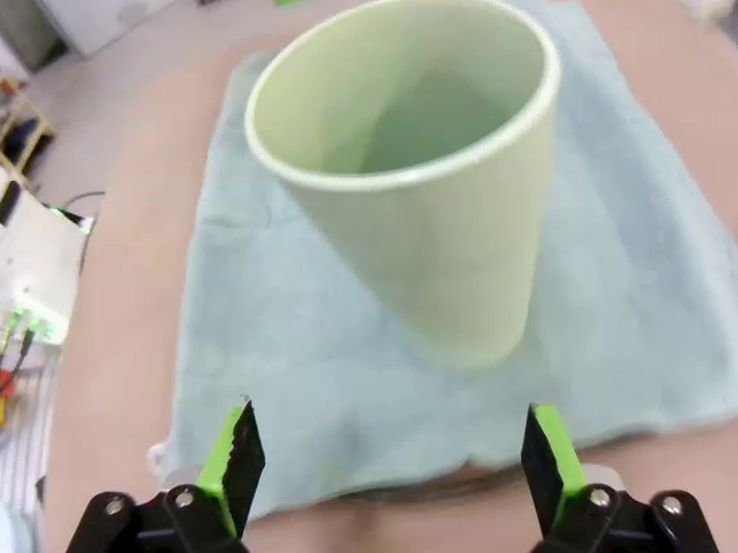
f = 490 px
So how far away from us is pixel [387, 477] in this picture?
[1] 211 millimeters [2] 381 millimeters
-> 1
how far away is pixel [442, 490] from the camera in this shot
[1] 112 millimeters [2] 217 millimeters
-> 2
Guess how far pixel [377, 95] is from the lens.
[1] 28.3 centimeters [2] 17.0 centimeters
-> 2
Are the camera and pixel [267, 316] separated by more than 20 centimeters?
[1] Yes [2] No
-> 1
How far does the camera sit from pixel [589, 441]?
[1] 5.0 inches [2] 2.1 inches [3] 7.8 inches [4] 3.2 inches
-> 3
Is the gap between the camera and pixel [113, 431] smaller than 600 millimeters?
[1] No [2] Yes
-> 2
